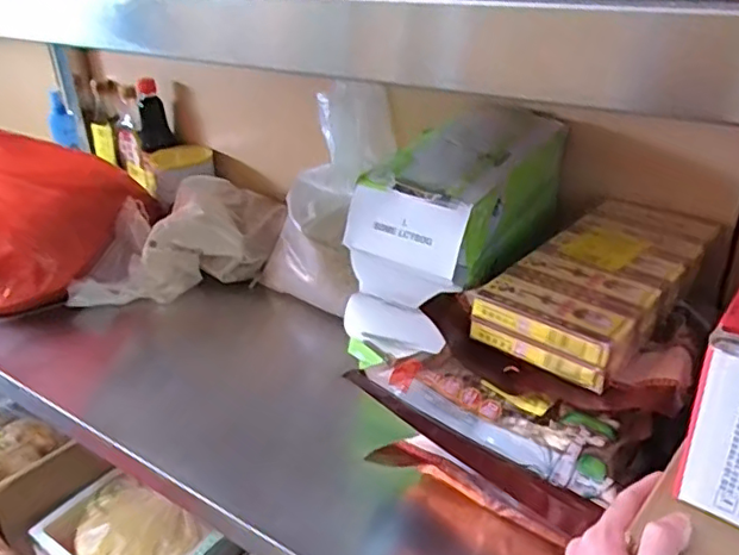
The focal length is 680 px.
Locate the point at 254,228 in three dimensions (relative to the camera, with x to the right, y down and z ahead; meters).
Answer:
(-0.167, -0.072, 0.990)

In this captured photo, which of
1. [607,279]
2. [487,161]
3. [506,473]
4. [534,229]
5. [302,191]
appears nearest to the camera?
[506,473]

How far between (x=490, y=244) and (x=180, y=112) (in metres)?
0.697

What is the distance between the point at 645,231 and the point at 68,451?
2.794 ft

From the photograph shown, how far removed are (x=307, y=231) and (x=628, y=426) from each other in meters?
0.445

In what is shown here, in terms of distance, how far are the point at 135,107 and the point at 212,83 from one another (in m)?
0.145

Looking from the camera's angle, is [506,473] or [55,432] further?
[55,432]

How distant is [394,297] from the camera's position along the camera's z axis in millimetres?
694

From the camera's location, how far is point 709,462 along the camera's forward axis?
1.237 ft

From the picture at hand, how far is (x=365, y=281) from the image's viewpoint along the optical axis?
2.271 ft

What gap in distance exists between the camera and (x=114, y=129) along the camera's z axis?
4.010 ft

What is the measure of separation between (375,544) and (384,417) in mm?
191

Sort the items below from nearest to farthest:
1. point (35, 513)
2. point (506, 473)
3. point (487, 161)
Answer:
1. point (506, 473)
2. point (487, 161)
3. point (35, 513)

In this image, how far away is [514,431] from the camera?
0.542 m

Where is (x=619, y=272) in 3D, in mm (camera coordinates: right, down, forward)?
(219, -5, 598)

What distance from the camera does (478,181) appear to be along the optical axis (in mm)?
627

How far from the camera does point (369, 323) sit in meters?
0.701

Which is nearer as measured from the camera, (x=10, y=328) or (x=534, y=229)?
(x=534, y=229)

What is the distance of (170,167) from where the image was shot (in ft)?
3.828

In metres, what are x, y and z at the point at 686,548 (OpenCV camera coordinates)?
(0.172, 0.147, 0.370)

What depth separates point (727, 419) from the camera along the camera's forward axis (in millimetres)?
359

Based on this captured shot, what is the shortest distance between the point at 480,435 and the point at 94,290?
2.088ft

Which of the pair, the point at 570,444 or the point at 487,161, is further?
the point at 487,161
